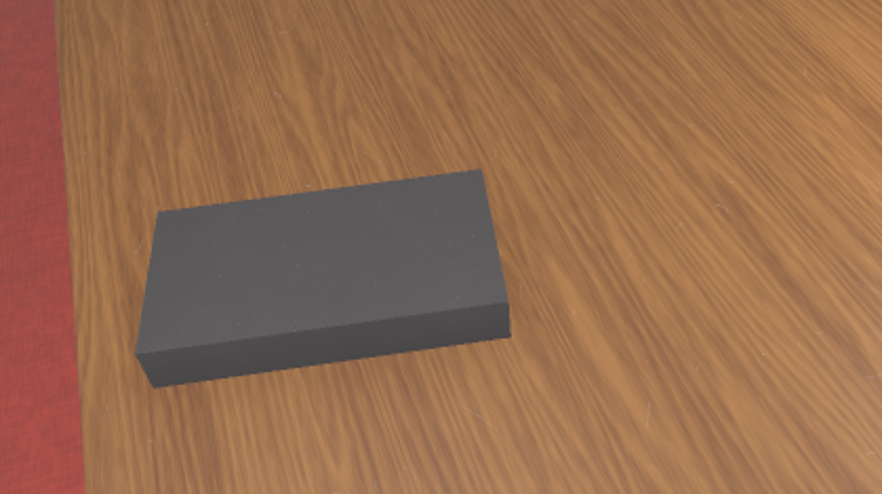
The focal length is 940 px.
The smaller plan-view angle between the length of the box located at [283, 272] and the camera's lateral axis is 5 deg.
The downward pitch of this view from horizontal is 43 deg.
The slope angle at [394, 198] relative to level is 0 deg.
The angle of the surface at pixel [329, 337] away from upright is 1 deg.
